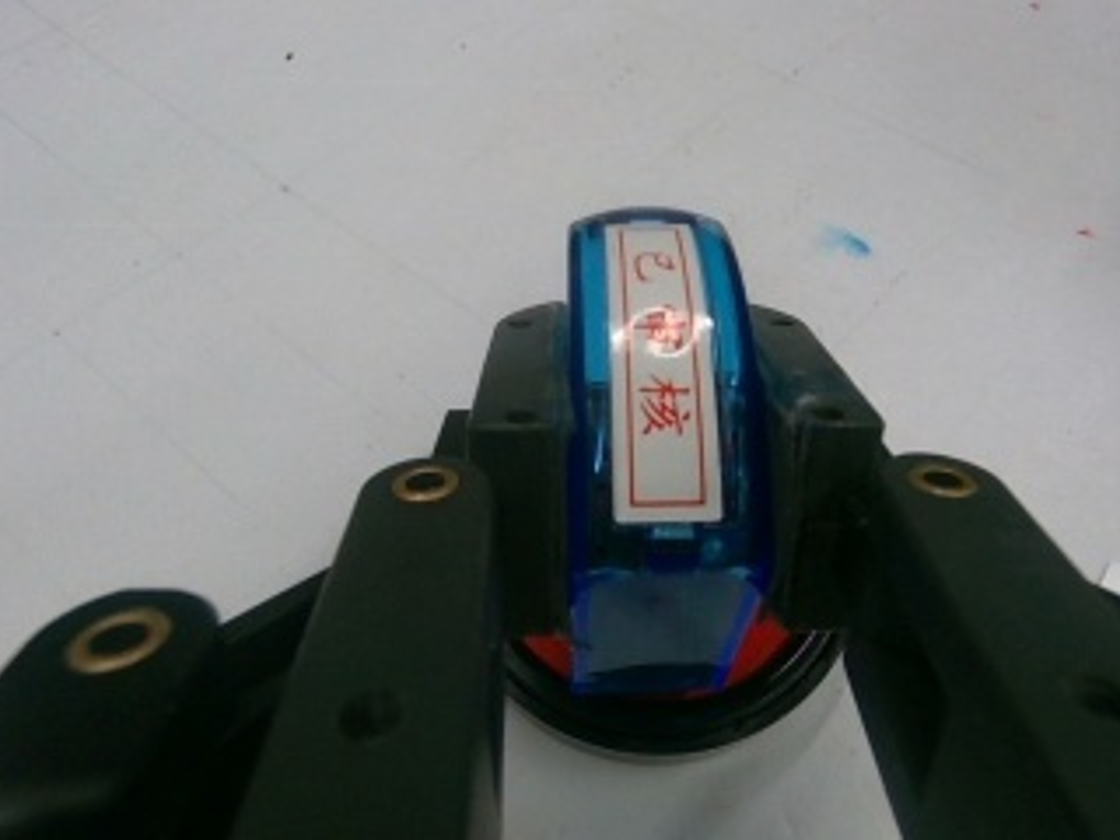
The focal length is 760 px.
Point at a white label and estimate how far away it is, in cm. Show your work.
Position in the image: (663, 397)
Opposite edges: (610, 374), (711, 371)
Span in the image = sqrt((711 - 610)^2 + (374 - 371)^2) = 101 px
True span ≈ 1.2 cm
Depth = focal length * true span / span in the image = 760 * 1.2 / 101 = 9.0 cm
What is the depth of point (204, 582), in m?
0.133
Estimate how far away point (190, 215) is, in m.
0.181
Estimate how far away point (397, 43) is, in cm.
21.9
